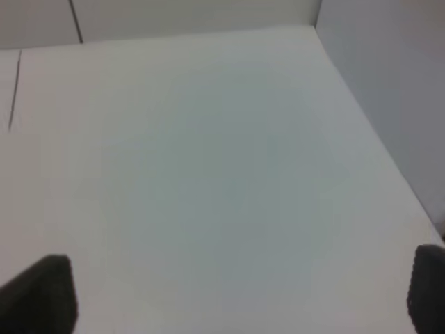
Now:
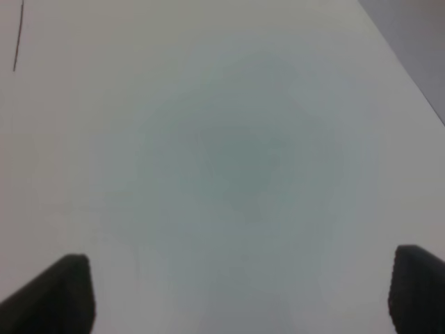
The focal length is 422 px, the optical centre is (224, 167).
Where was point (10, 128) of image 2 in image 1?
out of view
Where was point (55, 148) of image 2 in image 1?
[40, 217]
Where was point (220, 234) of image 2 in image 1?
[198, 311]
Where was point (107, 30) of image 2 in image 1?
[96, 94]
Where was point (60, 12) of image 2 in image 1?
[51, 72]
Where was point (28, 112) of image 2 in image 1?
[15, 177]
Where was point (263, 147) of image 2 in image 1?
[241, 219]
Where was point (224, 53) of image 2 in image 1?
[208, 121]
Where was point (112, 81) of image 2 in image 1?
[99, 147]
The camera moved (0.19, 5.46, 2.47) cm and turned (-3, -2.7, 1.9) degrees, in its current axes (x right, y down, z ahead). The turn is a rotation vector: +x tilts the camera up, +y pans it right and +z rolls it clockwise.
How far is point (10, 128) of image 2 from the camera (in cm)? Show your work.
Same point in image 1: out of view, so can't triangulate
Estimated depth ~ 46.0 cm
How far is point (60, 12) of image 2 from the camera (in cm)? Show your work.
Same point in image 1: (51, 72)
Lens distortion: small
With the camera's turn undone = (51, 72) rotated by (3, 2.7, -1.9) degrees = (68, 56)
Disparity in y = 56 - 12 = 44 px
Pixels from centre = 56 - 167 = -111 px
Depth = (focal length * move down - pixels from centre * move ahead) / disparity = (422 * 5.46 - (-111) * 2.47) / 44 = (2304.12 - (-274.17)) / 44 = 2578.29 / 44 = 58.6 cm
